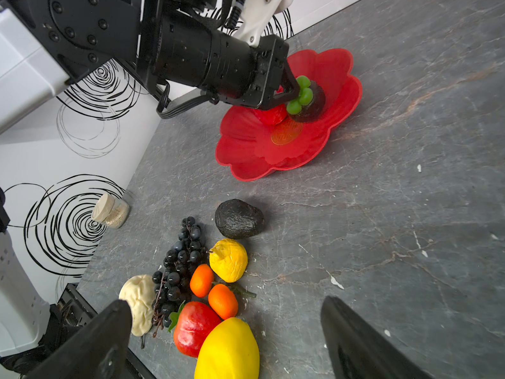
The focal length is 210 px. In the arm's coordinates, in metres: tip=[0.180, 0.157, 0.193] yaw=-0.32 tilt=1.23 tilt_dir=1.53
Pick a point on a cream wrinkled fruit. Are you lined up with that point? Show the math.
Cream wrinkled fruit: pixel (137, 293)
Going straight down, the gripper lands at: (341, 339)
Gap right in the image ≈ -0.279 m
Gap up in the image ≈ 0.071 m
Image right, in the arm's axes = (cos(yaw), sin(yaw)) = (cos(-0.32), sin(-0.32)) = (0.949, -0.315)
Image up, in the arm's axes = (-sin(yaw), cos(yaw)) = (0.315, 0.949)
Move = gap right × image right + gap up × image up = -0.279 × (0.949, -0.315) + 0.071 × (0.315, 0.949) = (-0.242, 0.155) m
Target = tip + move = (0.180, 0.157) + (-0.242, 0.155) = (-0.062, 0.312) m
Distance to move = √((-0.242)² + 0.155²) = 0.287 m
Lined up (within 0.02 m)? 0.287 ≥ 0.02, so no
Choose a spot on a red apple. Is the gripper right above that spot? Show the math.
Red apple: pixel (199, 319)
Going straight down, the gripper lands at: (341, 339)
Gap right in the image ≈ -0.154 m
Gap up in the image ≈ 0.026 m
Image right, in the arm's axes = (cos(yaw), sin(yaw)) = (cos(-0.32), sin(-0.32)) = (0.949, -0.315)
Image up, in the arm's axes = (-sin(yaw), cos(yaw)) = (0.315, 0.949)
Move = gap right × image right + gap up × image up = -0.154 × (0.949, -0.315) + 0.026 × (0.315, 0.949) = (-0.138, 0.073) m
Target = tip + move = (0.180, 0.157) + (-0.138, 0.073) = (0.042, 0.230) m
Distance to move = √((-0.138)² + 0.073²) = 0.156 m
Lined up (within 0.02 m)? 0.156 ≥ 0.02, so no
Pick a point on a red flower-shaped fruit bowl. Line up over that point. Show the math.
Red flower-shaped fruit bowl: pixel (265, 143)
Going straight down, the gripper lands at: (341, 339)
Gap right in the image ≈ -0.041 m
Gap up in the image ≈ 0.295 m
Image right, in the arm's axes = (cos(yaw), sin(yaw)) = (cos(-0.32), sin(-0.32)) = (0.949, -0.315)
Image up, in the arm's axes = (-sin(yaw), cos(yaw)) = (0.315, 0.949)
Move = gap right × image right + gap up × image up = -0.041 × (0.949, -0.315) + 0.295 × (0.315, 0.949) = (0.054, 0.293) m
Target = tip + move = (0.180, 0.157) + (0.054, 0.293) = (0.234, 0.450) m
Distance to move = √(0.054² + 0.293²) = 0.298 m
Already lined up (within 0.02 m)? 0.298 ≥ 0.02, so no
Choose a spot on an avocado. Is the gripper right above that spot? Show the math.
Avocado: pixel (239, 218)
Going straight down, the gripper lands at: (341, 339)
Gap right in the image ≈ -0.079 m
Gap up in the image ≈ 0.133 m
Image right, in the arm's axes = (cos(yaw), sin(yaw)) = (cos(-0.32), sin(-0.32)) = (0.949, -0.315)
Image up, in the arm's axes = (-sin(yaw), cos(yaw)) = (0.315, 0.949)
Move = gap right × image right + gap up × image up = -0.079 × (0.949, -0.315) + 0.133 × (0.315, 0.949) = (-0.033, 0.151) m
Target = tip + move = (0.180, 0.157) + (-0.033, 0.151) = (0.147, 0.308) m
Distance to move = √((-0.033)² + 0.151²) = 0.155 m
Lined up (within 0.02 m)? 0.155 ≥ 0.02, so no
